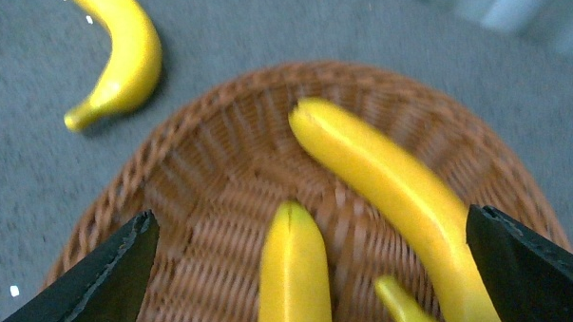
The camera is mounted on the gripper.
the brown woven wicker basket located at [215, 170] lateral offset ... 4.6 cm left
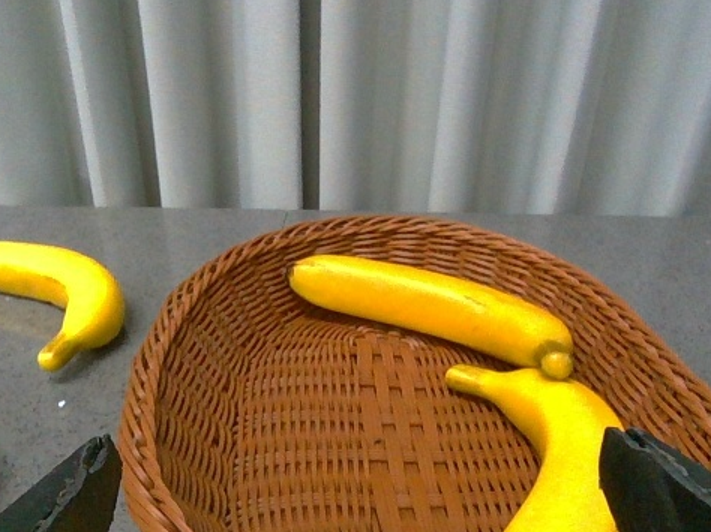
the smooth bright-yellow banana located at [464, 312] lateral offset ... 9.5 cm right
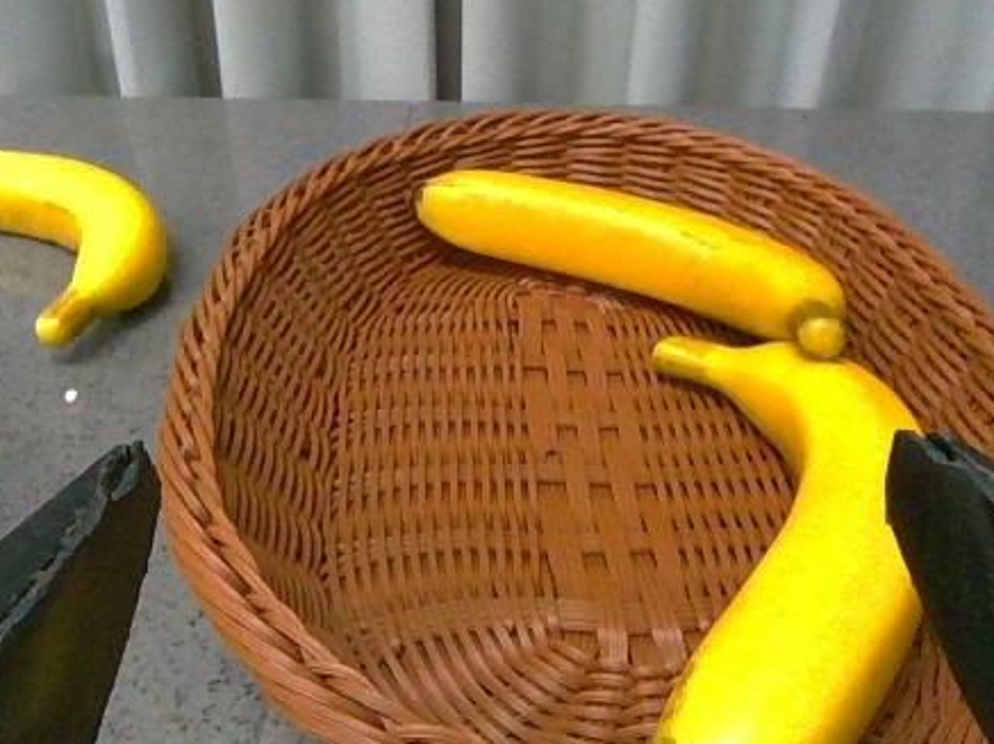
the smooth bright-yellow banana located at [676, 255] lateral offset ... 9.4 cm right
